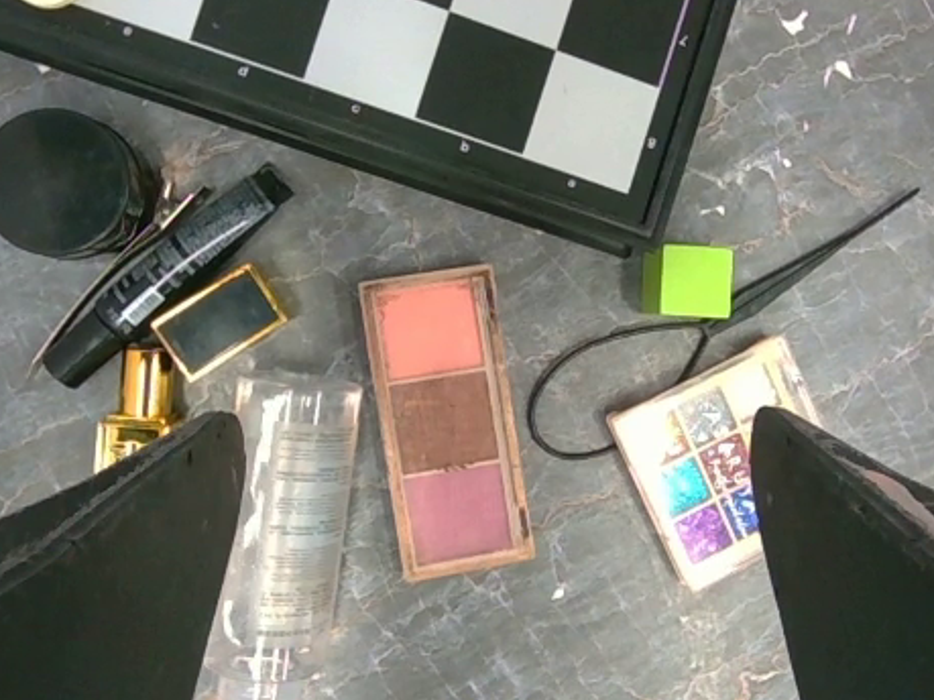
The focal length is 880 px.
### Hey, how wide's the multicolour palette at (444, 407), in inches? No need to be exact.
2

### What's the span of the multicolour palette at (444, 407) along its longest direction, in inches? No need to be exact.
4

